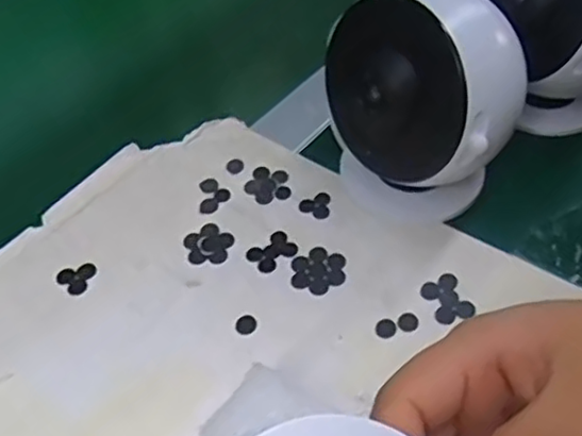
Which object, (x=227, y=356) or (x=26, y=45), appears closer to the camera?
(x=227, y=356)

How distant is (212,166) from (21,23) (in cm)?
81.1

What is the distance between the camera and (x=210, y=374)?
339mm

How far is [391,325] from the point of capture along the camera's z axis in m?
0.349

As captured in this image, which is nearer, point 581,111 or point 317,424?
point 317,424

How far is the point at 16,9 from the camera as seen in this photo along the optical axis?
109.7 centimetres

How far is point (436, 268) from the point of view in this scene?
0.369 meters

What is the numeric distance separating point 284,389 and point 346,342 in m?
0.062

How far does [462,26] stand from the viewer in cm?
32.2

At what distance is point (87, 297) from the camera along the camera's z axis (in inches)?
14.96

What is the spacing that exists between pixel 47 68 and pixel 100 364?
2.908ft

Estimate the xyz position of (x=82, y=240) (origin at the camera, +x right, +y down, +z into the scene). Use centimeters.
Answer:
(-11.1, 1.1, 40.0)

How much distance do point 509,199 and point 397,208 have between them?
0.067m

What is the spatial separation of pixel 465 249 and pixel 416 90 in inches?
3.81

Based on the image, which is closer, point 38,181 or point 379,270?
point 379,270

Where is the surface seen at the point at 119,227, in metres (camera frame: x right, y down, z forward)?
(-0.093, 0.004, 0.406)

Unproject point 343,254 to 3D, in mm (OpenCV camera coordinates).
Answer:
(29, 20, 384)

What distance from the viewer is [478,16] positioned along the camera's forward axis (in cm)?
33.6

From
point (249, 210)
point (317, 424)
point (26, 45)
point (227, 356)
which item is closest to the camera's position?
point (317, 424)

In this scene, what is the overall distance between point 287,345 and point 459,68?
0.157 meters

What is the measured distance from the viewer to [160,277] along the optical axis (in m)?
0.385

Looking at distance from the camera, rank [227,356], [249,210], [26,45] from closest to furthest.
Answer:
[227,356] → [249,210] → [26,45]

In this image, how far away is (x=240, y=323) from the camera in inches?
14.14
